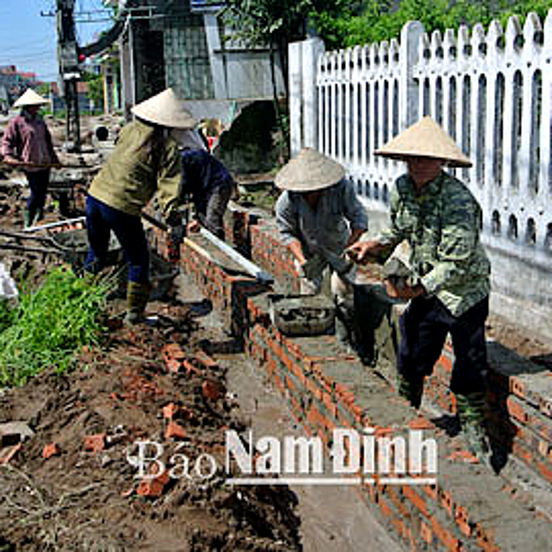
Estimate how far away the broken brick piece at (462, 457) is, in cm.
363.3
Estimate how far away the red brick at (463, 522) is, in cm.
306.1
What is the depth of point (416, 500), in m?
3.451
